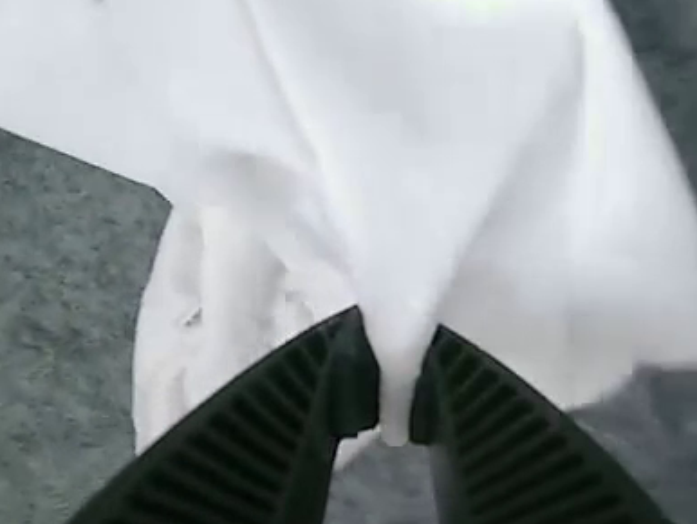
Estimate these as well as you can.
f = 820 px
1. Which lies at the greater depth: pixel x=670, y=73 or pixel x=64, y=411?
Pixel x=64, y=411.
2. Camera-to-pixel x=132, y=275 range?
Approximately 218mm.
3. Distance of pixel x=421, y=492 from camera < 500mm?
Yes.
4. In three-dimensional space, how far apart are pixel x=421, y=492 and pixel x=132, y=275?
Approximately 107mm.
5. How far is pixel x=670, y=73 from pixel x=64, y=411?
Approximately 184mm.
